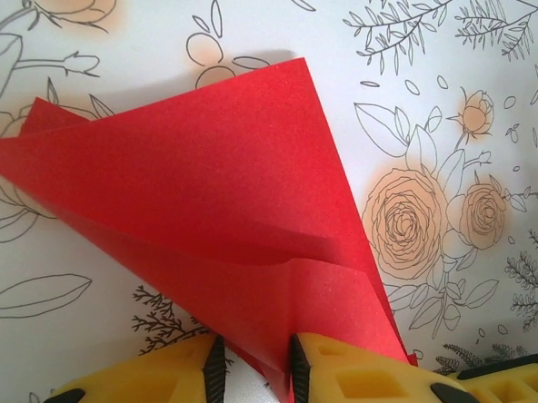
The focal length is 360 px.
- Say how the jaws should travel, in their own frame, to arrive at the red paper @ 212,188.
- 1.1cm left / 4.0cm up / 1.4cm forward
